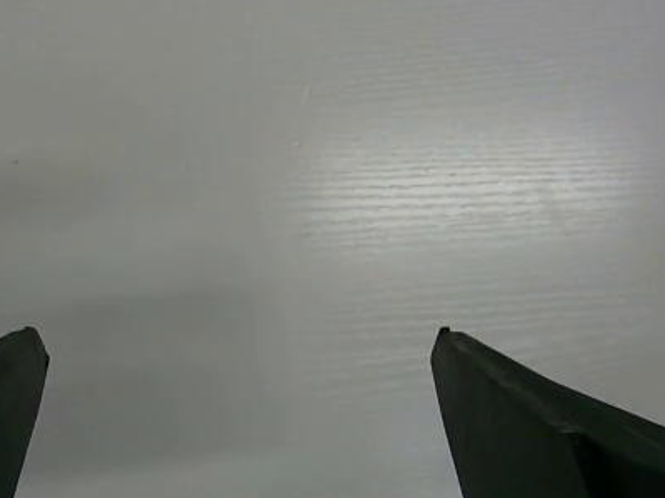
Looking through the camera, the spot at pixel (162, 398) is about 27.6cm away.
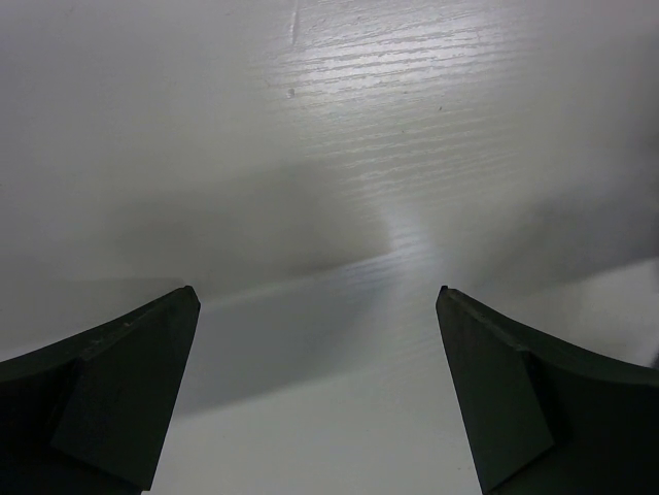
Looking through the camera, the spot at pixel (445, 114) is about 15.5cm away.
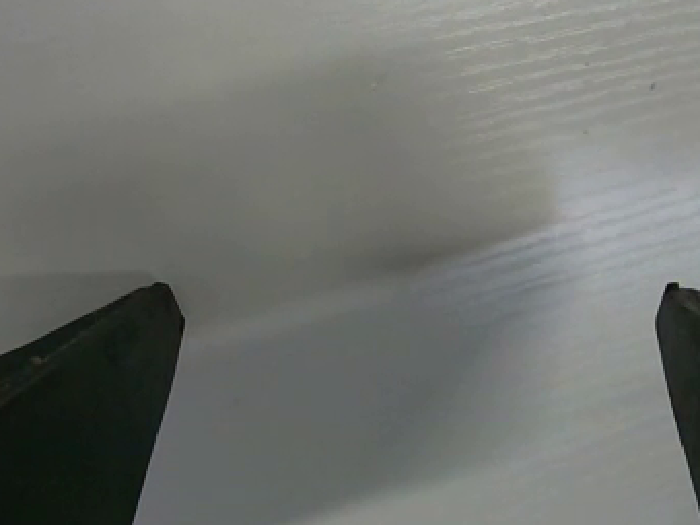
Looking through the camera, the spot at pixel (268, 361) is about 16.7cm away.
